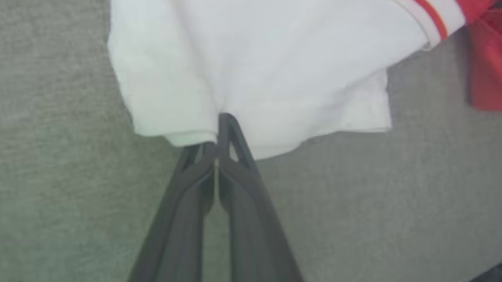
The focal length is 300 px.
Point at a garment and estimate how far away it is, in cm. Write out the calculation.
Position in the image: (260, 37)
Endpoints: (111, 5), (412, 52)
Span in the image = sqrt((412 - 111)**2 + (52 - 5)**2) = 305 px
True span ~ 12.1 cm
Depth = focal length * true span / span in the image = 300 * 12.1 / 305 = 11.9 cm
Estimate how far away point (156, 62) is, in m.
0.106
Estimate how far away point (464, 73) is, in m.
0.142
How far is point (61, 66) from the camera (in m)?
0.105
